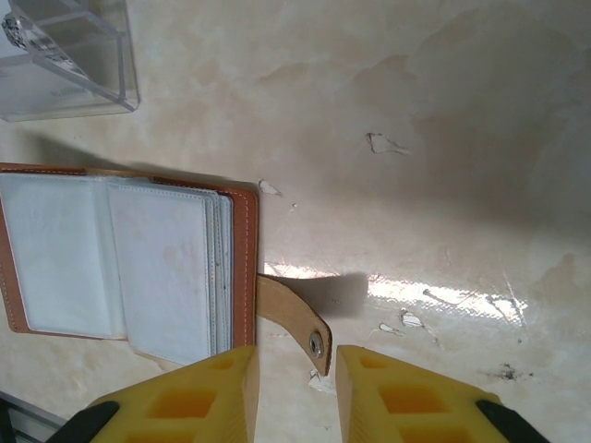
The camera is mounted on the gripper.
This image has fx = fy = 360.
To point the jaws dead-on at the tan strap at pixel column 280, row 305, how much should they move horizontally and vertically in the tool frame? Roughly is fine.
left: 0.01 metres, down: 0.03 metres
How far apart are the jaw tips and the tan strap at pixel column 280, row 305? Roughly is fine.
0.08 metres
